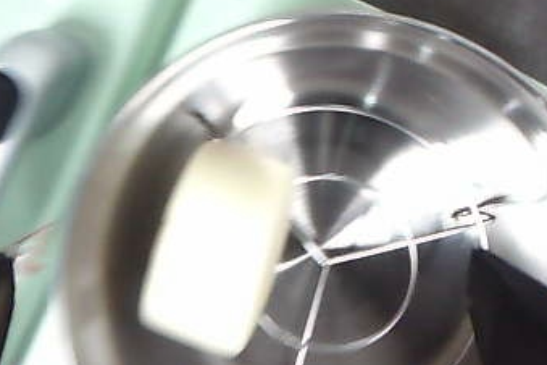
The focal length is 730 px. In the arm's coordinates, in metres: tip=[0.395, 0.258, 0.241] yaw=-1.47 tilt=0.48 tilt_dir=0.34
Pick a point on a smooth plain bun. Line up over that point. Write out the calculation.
Smooth plain bun: at (215, 246)
Where the gripper would land: (278, 232)
Error right in the image ~ -0.018 m
Error up in the image ~ -0.004 m
Image right, in the arm's axes = (cos(yaw), sin(yaw)) = (cos(-1.47), sin(-1.47)) = (0.101, -0.995)
Image up, in the arm's axes = (-sin(yaw), cos(yaw)) = (0.995, 0.101)
Move = error right * image right + error up * image up = -0.018 * (0.101, -0.995) + (-0.004) * (0.995, 0.101) = (-0.006, 0.018) m
New position = tip + move = (0.395, 0.258) + (-0.006, 0.018) = (0.389, 0.276) m
Distance to move = sqrt((-0.006)**2 + 0.018**2) = 0.019 m
Lined up already (within 0.02 m)? 0.019 < 0.02, so yes
